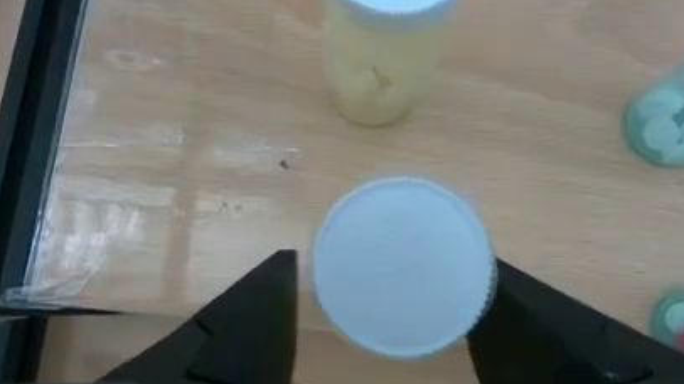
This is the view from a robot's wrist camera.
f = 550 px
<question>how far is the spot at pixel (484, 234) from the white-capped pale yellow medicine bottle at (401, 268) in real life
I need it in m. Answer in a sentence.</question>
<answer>I'd say 0.013m.</answer>
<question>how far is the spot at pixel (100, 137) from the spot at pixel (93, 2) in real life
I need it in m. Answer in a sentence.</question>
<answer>I'd say 0.042m.</answer>
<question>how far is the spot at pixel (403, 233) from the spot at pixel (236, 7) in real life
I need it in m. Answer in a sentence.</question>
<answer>I'd say 0.104m.</answer>
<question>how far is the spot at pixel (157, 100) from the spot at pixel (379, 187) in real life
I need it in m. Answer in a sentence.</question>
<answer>I'd say 0.092m.</answer>
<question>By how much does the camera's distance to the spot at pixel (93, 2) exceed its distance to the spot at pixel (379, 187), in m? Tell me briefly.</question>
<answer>Around 0.074m deeper.</answer>
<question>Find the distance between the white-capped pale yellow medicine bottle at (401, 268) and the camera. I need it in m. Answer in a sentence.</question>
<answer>The white-capped pale yellow medicine bottle at (401, 268) sits about 0.079m away.</answer>
